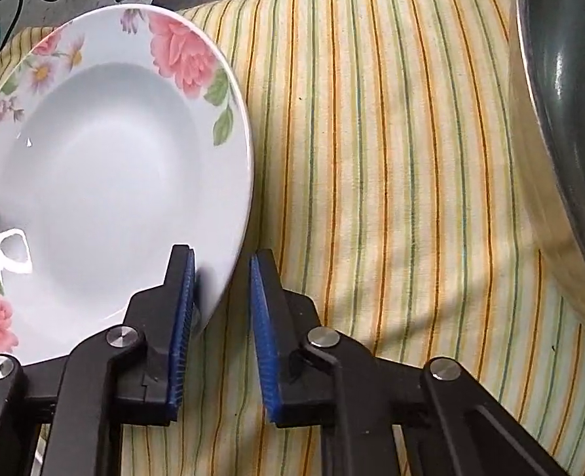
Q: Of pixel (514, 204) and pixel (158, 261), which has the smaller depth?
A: Pixel (514, 204)
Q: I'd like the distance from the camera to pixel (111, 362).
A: 7.1 centimeters
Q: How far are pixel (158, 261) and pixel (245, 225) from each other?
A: 5.7 centimeters
